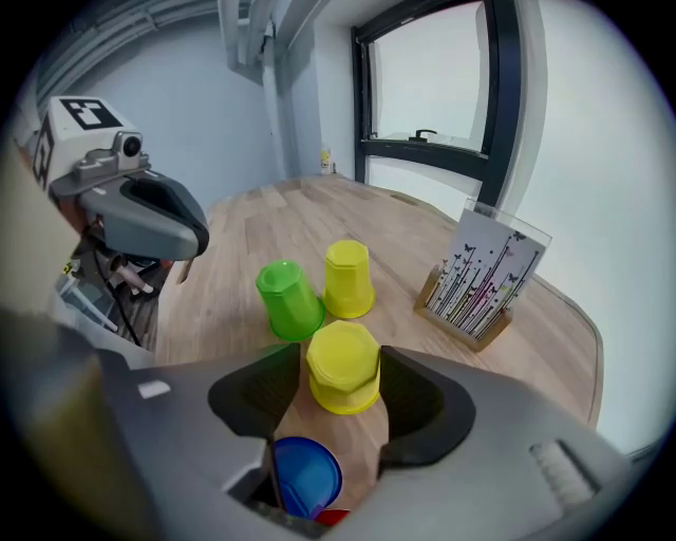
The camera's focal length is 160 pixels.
Which would the camera see as farther away: the upturned yellow plastic cup at pixel (x=343, y=372) or the surface at (x=304, y=198)? Answer: The surface at (x=304, y=198)
How far away from the viewer does the surface at (x=238, y=248) sit in metres? Answer: ~0.339 metres
For this image, determine the depth of the surface at (x=404, y=126). Answer in metres. Answer: ~0.713 metres
The upturned yellow plastic cup at pixel (x=343, y=372) to the surface at (x=317, y=296), how far in metres? Answer: ~0.147 metres
